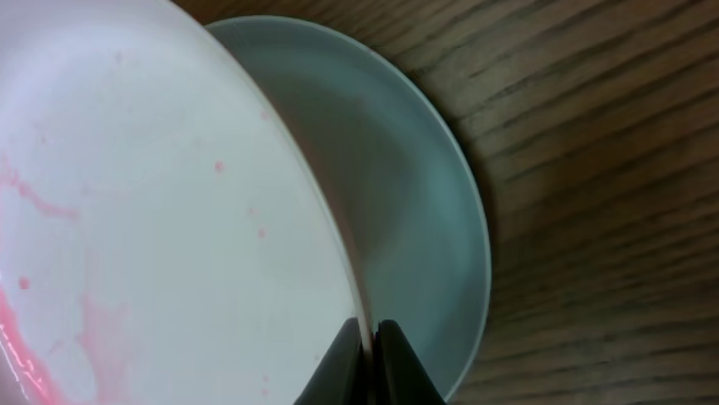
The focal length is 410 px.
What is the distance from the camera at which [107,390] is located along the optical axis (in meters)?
0.133

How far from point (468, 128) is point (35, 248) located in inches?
6.05

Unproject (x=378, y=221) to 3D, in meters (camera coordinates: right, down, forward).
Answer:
(0.008, 0.008, 0.165)

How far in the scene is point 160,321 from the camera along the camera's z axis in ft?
0.394

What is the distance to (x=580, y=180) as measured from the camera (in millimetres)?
141

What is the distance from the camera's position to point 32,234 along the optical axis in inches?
5.32

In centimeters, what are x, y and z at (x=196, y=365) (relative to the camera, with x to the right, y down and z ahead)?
(-4.6, 4.6, 11.8)

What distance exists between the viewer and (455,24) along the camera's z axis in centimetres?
14.6

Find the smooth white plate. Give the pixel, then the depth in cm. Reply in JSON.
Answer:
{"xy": [133, 219], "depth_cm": 11.7}

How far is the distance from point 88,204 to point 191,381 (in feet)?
0.199

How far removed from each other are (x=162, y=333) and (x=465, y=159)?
4.56 inches

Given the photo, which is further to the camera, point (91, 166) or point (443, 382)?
point (443, 382)

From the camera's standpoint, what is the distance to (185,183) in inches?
4.24

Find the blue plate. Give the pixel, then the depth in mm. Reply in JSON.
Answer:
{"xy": [410, 219], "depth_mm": 161}

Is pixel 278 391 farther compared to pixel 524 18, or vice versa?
pixel 524 18

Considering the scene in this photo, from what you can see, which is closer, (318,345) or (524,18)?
(318,345)

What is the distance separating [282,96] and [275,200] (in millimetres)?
83

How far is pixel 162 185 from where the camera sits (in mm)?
111

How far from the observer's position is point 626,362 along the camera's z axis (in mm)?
147
